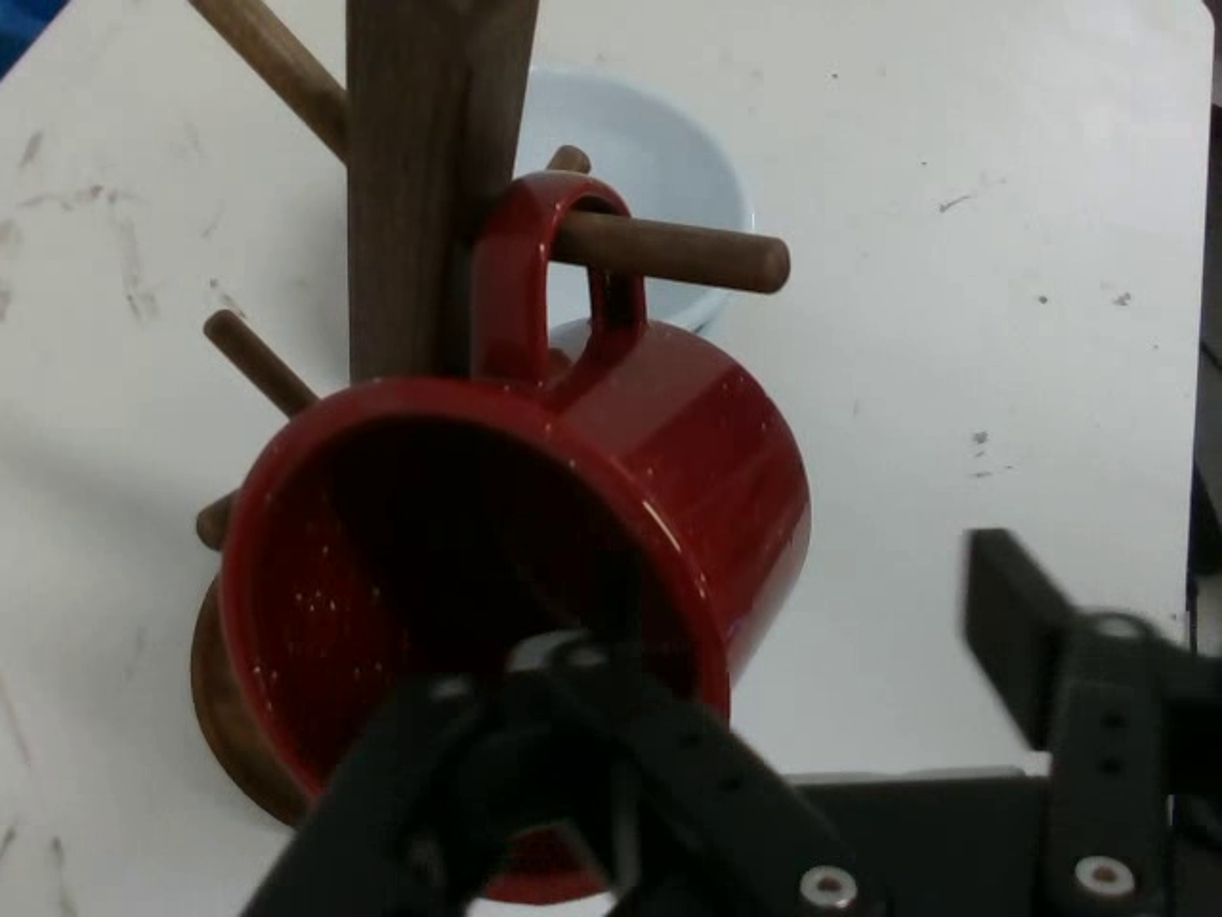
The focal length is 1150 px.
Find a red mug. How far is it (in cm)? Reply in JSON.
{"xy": [375, 535], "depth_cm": 24.0}
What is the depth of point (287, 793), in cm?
40.9
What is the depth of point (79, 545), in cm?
44.3
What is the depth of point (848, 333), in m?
0.567
